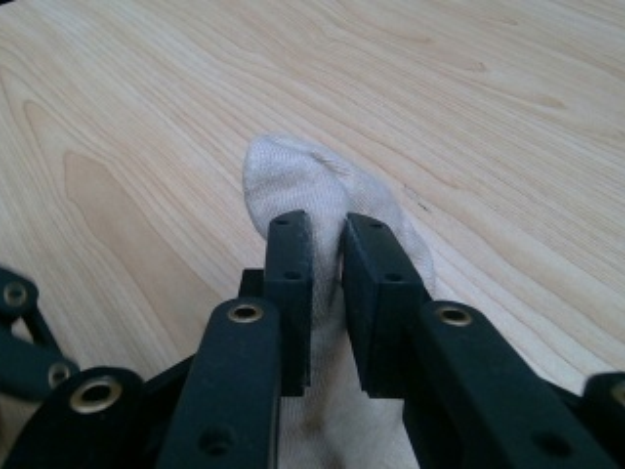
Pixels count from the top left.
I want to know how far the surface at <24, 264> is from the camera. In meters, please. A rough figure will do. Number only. 0.17
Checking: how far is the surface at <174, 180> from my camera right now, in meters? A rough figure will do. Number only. 0.20
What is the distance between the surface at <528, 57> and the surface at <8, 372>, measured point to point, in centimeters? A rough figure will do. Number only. 31
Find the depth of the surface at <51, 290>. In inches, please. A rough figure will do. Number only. 6
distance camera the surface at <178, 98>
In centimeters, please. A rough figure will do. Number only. 24
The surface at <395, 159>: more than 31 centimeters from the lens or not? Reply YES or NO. NO.
